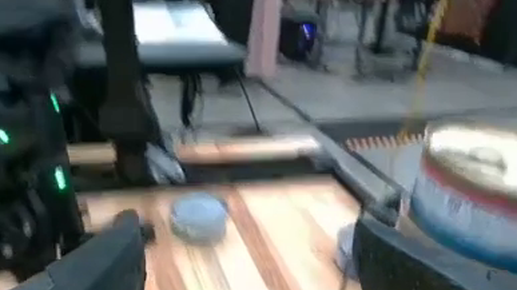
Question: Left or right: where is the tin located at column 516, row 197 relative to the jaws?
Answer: Going by the photo, right.

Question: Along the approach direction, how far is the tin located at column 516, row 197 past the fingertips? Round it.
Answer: 7 centimeters along the approach axis.

